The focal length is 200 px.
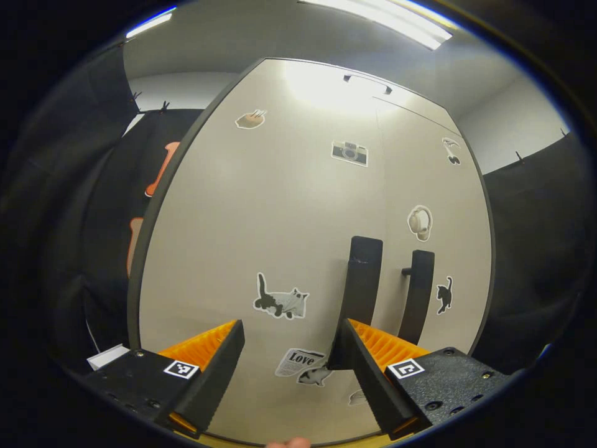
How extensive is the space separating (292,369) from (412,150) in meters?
0.386

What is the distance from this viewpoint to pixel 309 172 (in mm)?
225

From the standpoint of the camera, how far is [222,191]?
0.205 m

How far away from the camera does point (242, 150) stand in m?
0.223

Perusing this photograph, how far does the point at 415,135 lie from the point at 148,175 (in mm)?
916

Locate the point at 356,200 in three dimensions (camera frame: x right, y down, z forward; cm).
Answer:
(6.7, -3.2, 22.2)

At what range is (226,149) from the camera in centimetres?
22.1

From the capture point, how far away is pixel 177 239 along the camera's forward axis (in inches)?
7.27

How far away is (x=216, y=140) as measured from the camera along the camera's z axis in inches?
8.80

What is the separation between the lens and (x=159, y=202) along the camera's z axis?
0.191 meters

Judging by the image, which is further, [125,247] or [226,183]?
[125,247]

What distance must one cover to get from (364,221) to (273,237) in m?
0.103

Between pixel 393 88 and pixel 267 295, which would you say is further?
pixel 393 88

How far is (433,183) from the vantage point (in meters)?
0.248

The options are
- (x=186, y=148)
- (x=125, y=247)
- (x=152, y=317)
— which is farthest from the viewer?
(x=125, y=247)

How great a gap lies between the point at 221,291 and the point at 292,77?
428 millimetres

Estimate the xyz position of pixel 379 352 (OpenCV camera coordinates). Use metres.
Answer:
(0.048, 0.085, 0.087)

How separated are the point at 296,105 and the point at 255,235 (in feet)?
0.773

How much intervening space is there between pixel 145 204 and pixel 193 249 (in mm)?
663

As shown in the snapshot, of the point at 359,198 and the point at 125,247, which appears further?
the point at 125,247

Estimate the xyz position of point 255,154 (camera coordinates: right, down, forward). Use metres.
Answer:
(-0.051, -0.095, 0.223)

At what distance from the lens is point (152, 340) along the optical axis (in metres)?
0.147

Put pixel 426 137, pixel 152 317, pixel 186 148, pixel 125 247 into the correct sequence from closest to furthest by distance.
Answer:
pixel 152 317, pixel 186 148, pixel 426 137, pixel 125 247
